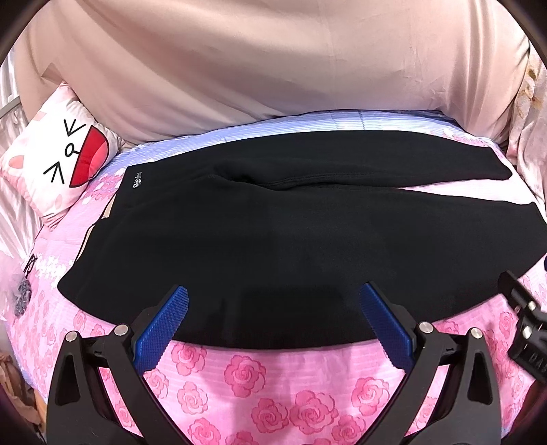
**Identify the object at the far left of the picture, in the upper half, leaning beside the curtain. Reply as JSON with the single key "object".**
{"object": "pillow"}

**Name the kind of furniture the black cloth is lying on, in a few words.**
A bed

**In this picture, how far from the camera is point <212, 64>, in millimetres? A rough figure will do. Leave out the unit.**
311

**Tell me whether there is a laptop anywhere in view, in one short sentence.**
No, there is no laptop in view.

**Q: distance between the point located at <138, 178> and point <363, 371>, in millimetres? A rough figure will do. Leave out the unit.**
483

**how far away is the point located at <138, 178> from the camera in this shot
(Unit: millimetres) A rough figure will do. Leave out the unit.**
370

